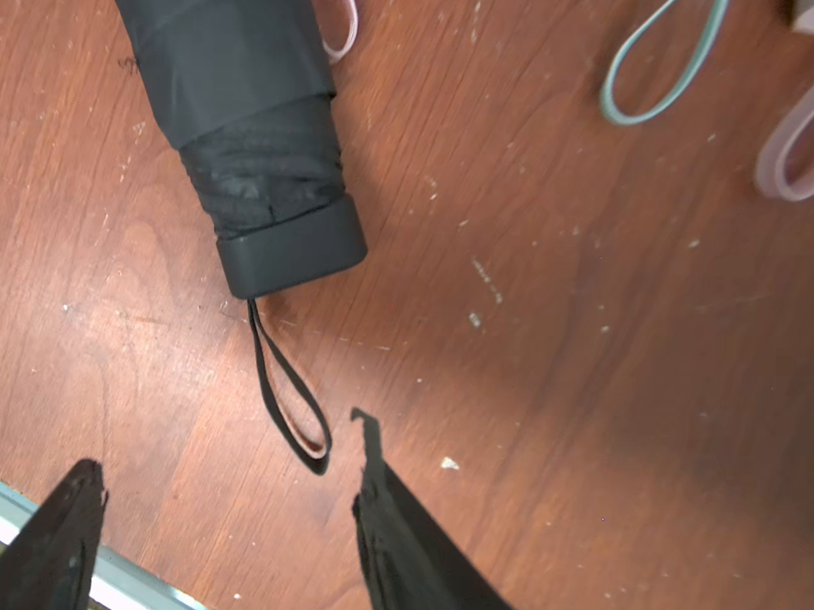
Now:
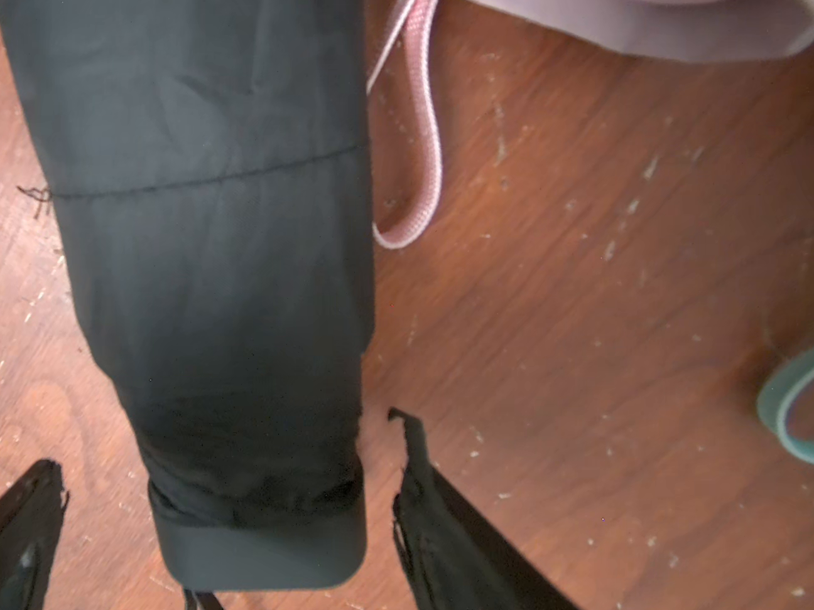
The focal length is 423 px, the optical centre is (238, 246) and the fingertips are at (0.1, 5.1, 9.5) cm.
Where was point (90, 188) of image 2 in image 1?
[164, 28]
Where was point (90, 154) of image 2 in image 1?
[163, 9]
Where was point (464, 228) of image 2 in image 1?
[383, 46]
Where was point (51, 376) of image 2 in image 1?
[141, 216]
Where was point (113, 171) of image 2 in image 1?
[175, 14]
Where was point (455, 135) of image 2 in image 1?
out of view
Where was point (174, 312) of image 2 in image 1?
[215, 80]
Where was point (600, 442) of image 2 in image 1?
[513, 164]
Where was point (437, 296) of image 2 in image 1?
[378, 92]
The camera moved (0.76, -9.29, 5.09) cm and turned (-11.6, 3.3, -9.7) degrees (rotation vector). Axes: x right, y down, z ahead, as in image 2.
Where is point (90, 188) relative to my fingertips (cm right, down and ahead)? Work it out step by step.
In image 1: (164, 28)
Lens distortion: small, but non-square pixels can throw off triangulation
Depth by eye ≈ 7.7 cm
Right of the camera = (x − centre x) × depth ÷ focal length = (90 − 238) × 7.7 ÷ 423 = -2.7 cm
Down from the camera = (y − centre y) × depth ÷ focal length = (188 − 246) × 7.7 ÷ 423 = -1.1 cm
Offset = (right, down, depth) − fingertips = (-2.7, -1.1, 7.7) − (0.1, 5.1, 9.5) = (-2.8, -6.2, -1.8) cm
Is that point where the fingertips would close? no
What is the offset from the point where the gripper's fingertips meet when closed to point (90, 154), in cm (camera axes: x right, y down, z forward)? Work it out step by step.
In image 1: (163, 9)
Lens distortion: small, but non-square pixels can throw off triangulation
Depth by eye ≈ 7.6 cm
Right of the camera ≈ -2.6 cm
Down from the camera ≈ -1.5 cm
Offset = (right, down, depth) − fingertips = (-2.6, -1.5, 7.6) − (0.1, 5.1, 9.5) = (-2.7, -6.6, -1.9) cm
Is that point where the fingertips would close? no
